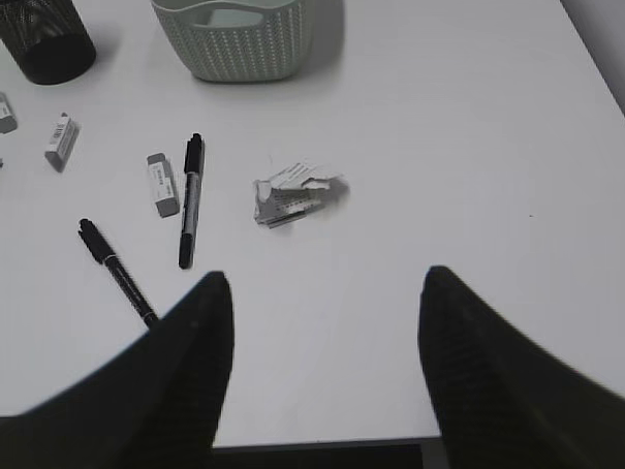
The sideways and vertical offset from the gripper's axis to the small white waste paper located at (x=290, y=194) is 2.5 centimetres to the left and 9.1 centimetres down.
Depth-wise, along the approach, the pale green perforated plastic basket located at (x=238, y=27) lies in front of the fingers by 37.7 centimetres.
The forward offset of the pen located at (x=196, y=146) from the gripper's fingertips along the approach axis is 33.9 centimetres.
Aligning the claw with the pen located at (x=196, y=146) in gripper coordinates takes 11.1 centimetres to the left and 7.0 centimetres down.
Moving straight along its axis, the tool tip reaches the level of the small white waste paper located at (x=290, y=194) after 27.6 centimetres.
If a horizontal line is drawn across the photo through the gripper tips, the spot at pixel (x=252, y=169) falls above it.
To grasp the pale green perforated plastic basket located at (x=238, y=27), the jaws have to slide left.
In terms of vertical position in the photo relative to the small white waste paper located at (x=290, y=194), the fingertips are further down.
